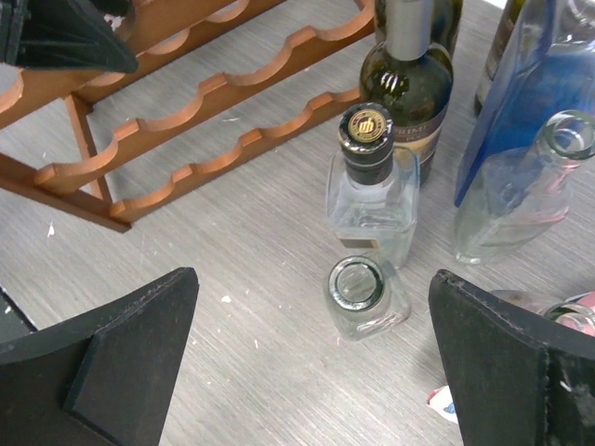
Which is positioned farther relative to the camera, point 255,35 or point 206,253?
point 255,35

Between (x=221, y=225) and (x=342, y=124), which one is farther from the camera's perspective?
(x=221, y=225)

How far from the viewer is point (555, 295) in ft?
1.343

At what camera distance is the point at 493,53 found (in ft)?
1.253

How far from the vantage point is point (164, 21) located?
308 millimetres

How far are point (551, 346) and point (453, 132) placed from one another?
450 millimetres

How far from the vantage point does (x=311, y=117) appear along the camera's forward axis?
1.649 ft

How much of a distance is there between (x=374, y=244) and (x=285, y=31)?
0.392 m

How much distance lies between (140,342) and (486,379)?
8.9 centimetres

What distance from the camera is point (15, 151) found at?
2.043 ft

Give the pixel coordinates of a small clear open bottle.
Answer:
(360, 297)

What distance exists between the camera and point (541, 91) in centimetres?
22.7

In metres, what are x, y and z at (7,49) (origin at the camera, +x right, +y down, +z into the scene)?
(-0.167, -0.100, 0.240)

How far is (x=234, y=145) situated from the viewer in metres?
0.542

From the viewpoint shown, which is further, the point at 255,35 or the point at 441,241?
the point at 255,35

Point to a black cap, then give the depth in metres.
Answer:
[366,146], 0.202 metres

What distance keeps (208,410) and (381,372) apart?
20.1cm

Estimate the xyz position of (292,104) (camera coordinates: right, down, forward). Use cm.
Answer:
(-0.6, -15.8, 53.9)

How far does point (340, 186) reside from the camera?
283 mm

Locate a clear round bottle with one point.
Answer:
(533,185)
